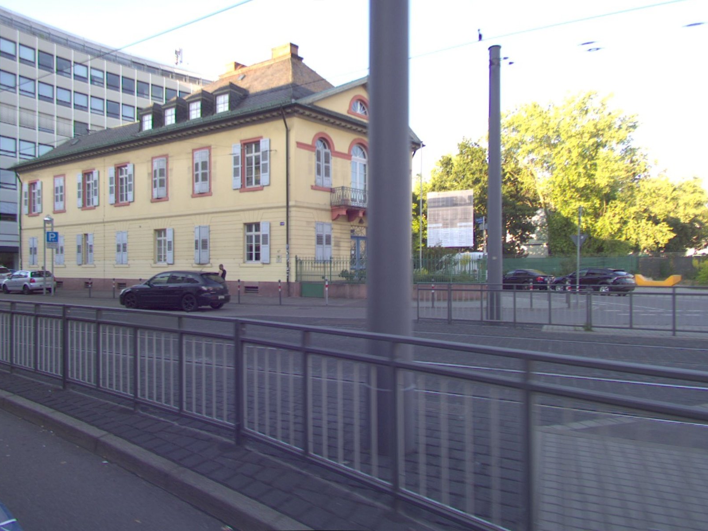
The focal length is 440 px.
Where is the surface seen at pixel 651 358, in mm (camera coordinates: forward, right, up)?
(6895, 4382, -1333)

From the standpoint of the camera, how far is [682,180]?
48.5 metres

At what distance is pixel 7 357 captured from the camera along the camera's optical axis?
6.61m

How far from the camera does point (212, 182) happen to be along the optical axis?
23.3m

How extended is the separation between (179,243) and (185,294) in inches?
420

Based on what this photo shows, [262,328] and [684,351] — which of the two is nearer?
[684,351]

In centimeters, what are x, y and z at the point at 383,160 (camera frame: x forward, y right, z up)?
(320, 21, 73)

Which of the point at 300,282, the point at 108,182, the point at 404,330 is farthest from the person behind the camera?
the point at 108,182

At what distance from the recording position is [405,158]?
320 centimetres

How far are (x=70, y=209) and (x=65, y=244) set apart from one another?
8.13 feet

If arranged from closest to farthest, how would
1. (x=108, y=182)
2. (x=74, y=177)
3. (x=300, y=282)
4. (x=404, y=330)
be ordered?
(x=404, y=330) < (x=300, y=282) < (x=108, y=182) < (x=74, y=177)

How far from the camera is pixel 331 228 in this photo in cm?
2266

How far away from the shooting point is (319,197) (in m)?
22.1

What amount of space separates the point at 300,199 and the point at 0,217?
126ft

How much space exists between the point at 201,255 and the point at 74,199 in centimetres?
1295

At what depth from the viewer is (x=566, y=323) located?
967 centimetres

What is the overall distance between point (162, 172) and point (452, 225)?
1294 inches

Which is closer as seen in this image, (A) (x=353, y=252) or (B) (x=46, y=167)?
(A) (x=353, y=252)

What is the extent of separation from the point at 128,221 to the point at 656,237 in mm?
53838

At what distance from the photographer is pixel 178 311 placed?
15.5 m

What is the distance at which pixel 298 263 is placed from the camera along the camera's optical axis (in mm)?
21086

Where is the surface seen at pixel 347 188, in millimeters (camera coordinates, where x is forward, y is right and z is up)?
(23624, -382, 3981)

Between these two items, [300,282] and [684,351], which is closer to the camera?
[684,351]
